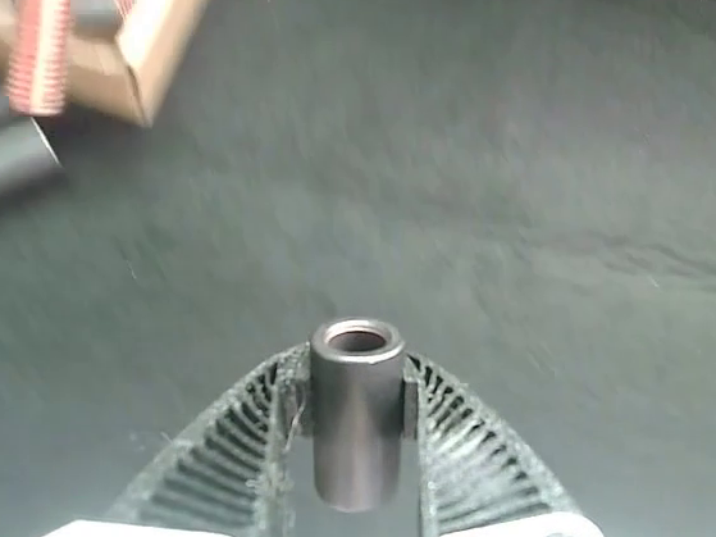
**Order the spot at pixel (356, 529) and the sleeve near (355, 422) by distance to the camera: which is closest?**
the sleeve near (355, 422)

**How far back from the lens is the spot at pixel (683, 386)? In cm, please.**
around 26.6cm

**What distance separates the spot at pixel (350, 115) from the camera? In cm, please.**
around 27.1cm

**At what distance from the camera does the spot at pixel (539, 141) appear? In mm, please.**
around 291mm

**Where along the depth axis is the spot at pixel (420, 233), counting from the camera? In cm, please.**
around 26.2cm

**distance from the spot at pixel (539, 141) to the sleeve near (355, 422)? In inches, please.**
around 8.5in

